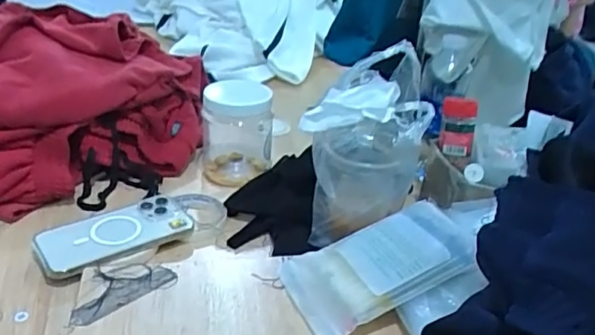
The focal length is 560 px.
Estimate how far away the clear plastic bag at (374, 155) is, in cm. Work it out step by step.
Endpoints: (406, 40), (312, 245)
Actual size ≈ 24.2 cm
Size in the image = √((406 - 312)² + (245 - 40)²) = 226 px
Distance = focal length × actual size / size in the image = 560 × 24.2 / 226 = 60.0 cm
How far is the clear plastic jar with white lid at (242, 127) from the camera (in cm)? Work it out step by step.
Endpoints: (237, 79), (237, 187)
Actual size ≈ 15.3 cm
Size in the image = 187 - 79 = 108 px
Distance = focal length × actual size / size in the image = 560 × 15.3 / 108 = 79.3 cm
